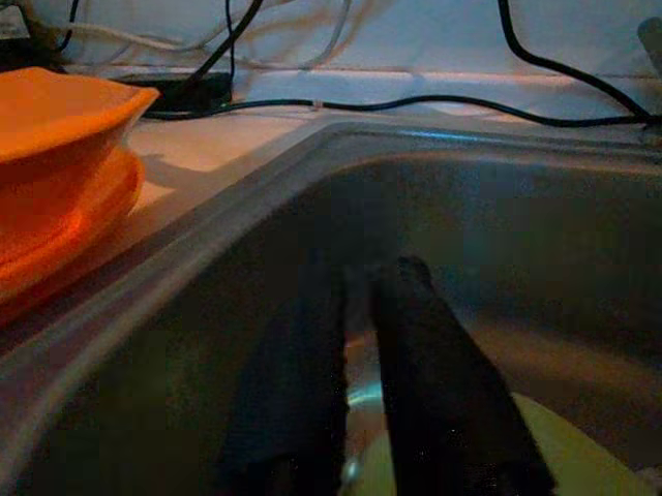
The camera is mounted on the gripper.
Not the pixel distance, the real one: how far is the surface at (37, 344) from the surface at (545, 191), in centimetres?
Around 30.7 cm.
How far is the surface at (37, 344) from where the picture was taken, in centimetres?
That's 13.0 cm.
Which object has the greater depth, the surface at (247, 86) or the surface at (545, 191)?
I'd go with the surface at (247, 86).
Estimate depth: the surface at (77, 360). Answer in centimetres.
It's roughly 13.1 cm from the lens.
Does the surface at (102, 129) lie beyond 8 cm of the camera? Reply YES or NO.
YES.
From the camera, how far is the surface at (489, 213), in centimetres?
The surface at (489, 213) sits about 31.4 cm away.
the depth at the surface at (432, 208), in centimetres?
Depth: 32.0 cm.
